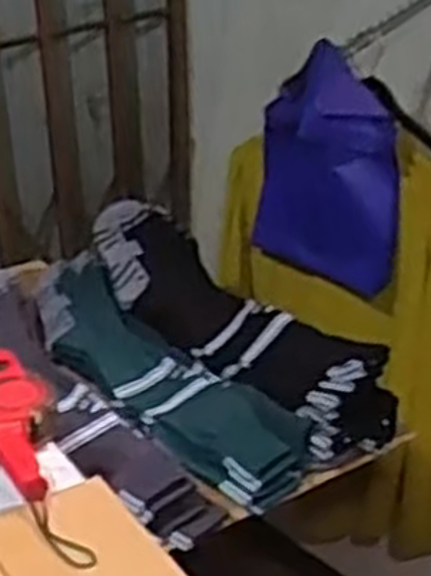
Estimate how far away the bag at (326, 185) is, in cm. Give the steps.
Opposite edges: (339, 47), (316, 277)
Real size ≈ 33.5 cm
Size in pixels = √((339 - 316)² + (277 - 47)²) = 231 px
Focal length ≈ 1060 px
Distance = focal length · real size / size in pixels = 1060 · 33.5 / 231 = 153.7 cm
